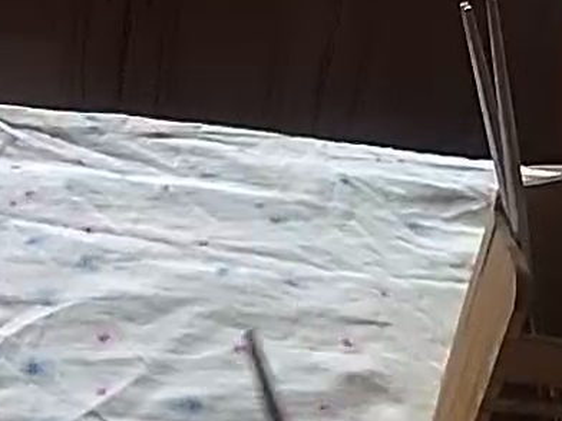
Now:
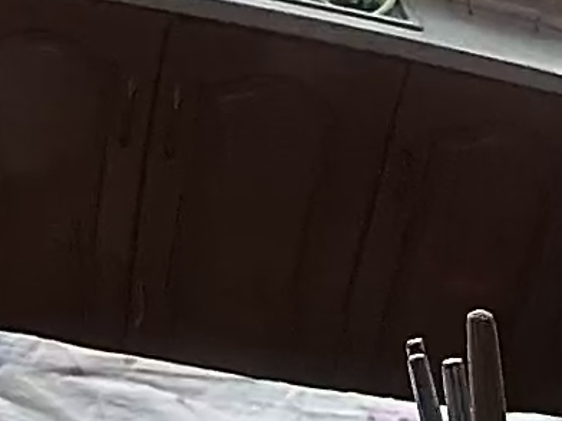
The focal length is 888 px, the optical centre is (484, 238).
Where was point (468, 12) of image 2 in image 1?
out of view
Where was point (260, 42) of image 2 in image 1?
out of view
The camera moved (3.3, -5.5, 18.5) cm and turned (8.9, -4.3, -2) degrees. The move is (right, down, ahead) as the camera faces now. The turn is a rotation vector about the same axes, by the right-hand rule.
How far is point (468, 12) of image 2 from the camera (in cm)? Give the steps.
In image 1: out of view, so can't triangulate
Depth by eye ≈ 156.7 cm
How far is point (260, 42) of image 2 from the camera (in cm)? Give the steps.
In image 1: out of view, so can't triangulate
Depth by eye ≈ 118.6 cm
